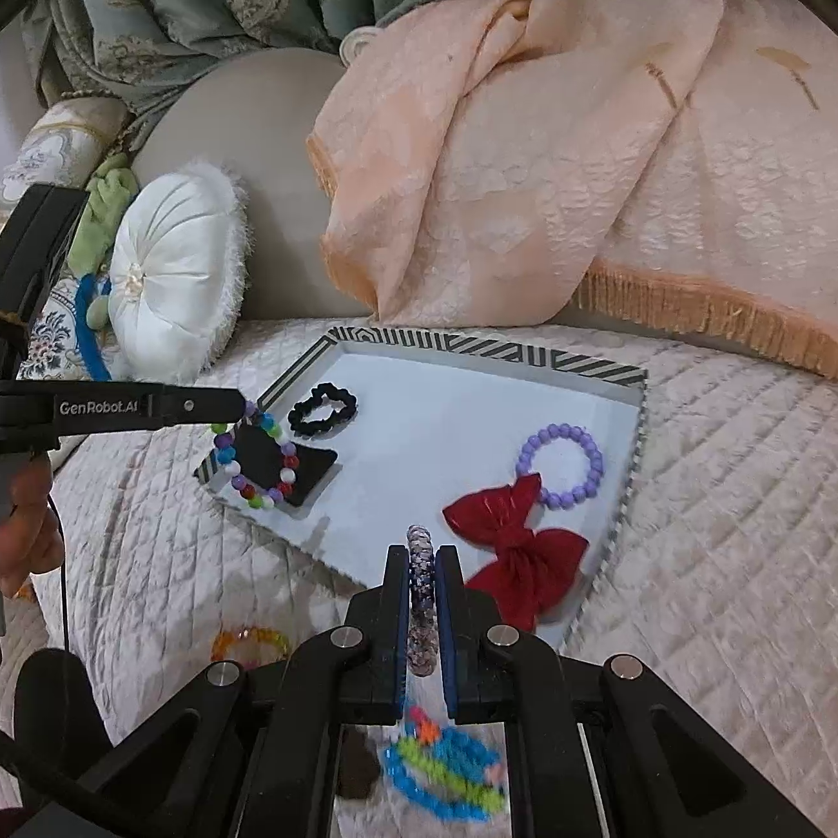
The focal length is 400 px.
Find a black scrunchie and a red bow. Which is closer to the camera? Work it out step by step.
Black scrunchie: at (322, 409), depth ≈ 38.6 cm
Red bow: at (515, 548), depth ≈ 21.7 cm
Depths: 21.7 < 38.6
Closer: red bow
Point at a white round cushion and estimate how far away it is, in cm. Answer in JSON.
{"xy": [171, 303], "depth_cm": 46.9}
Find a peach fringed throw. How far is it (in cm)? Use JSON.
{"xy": [603, 168], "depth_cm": 23.4}
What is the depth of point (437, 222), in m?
0.371
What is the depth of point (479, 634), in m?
0.076
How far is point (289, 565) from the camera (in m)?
0.279
